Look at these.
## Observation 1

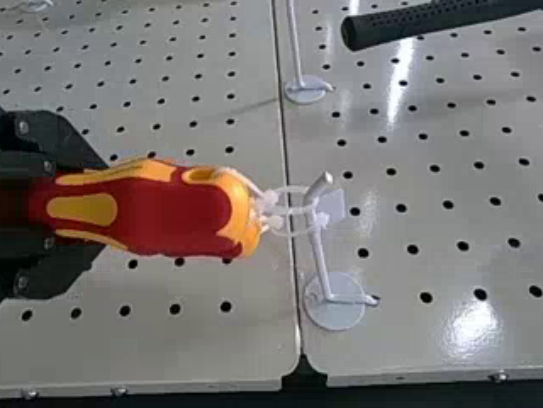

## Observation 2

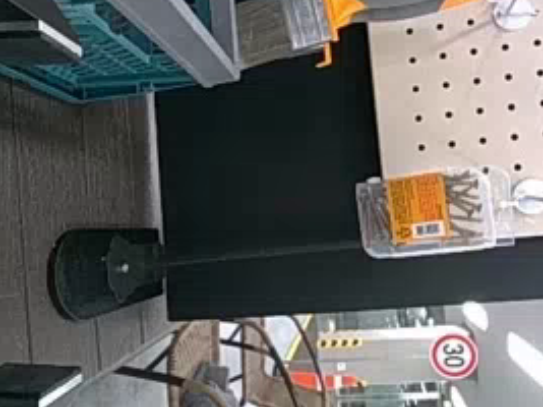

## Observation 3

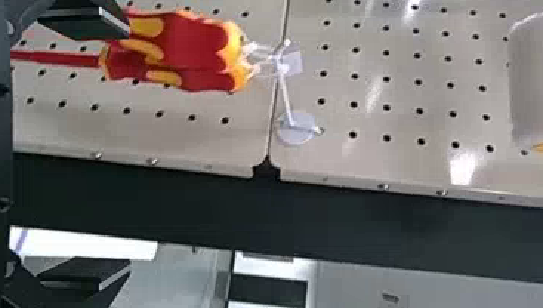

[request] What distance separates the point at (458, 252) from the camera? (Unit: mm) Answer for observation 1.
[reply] 216 millimeters
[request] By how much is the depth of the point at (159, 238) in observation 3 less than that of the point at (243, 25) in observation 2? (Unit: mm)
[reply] 101 millimeters
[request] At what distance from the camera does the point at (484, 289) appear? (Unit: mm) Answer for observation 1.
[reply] 204 millimeters
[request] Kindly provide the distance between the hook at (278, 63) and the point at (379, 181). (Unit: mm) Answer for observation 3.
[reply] 131 millimeters
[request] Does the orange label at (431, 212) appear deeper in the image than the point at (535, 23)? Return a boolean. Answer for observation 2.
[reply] false
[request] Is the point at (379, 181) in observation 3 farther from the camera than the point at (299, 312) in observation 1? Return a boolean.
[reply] true
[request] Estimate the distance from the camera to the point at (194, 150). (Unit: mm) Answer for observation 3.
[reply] 271 millimeters
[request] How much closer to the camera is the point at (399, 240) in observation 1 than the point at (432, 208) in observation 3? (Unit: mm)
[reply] 49 millimeters
